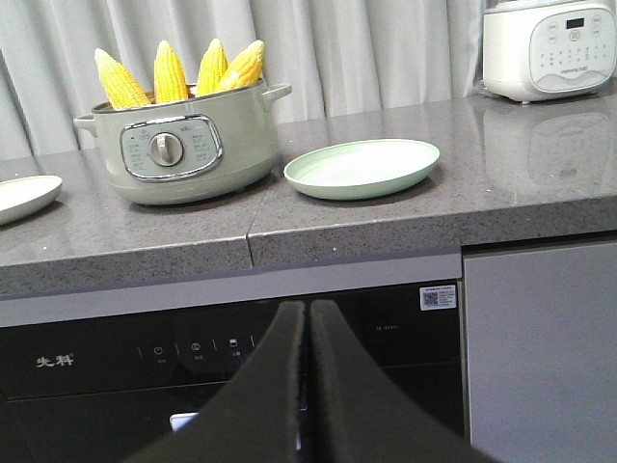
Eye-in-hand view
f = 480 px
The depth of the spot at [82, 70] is 109 cm.
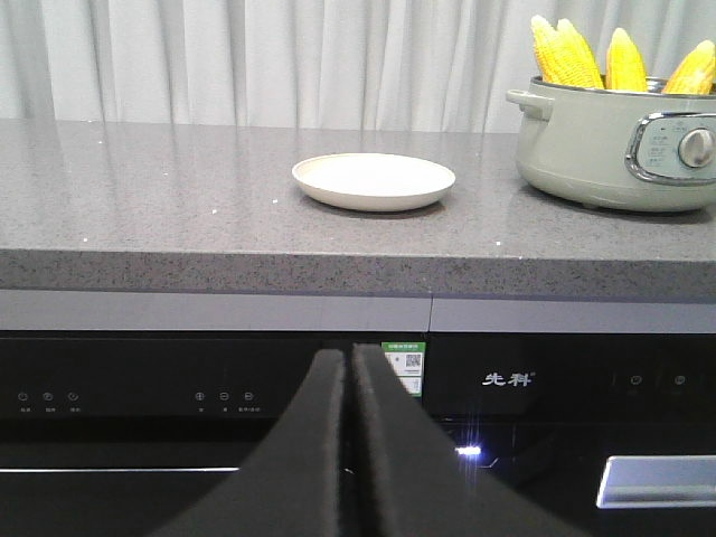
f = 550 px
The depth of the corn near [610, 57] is 75 cm.
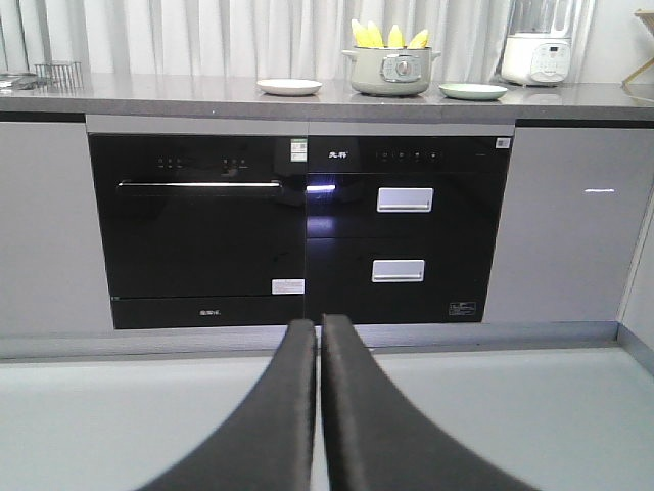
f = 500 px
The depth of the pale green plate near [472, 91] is 143 cm.
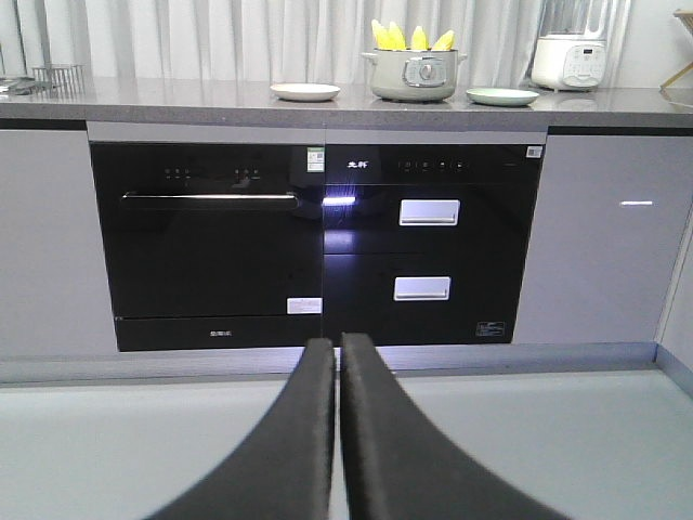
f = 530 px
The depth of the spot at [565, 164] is 145 cm.
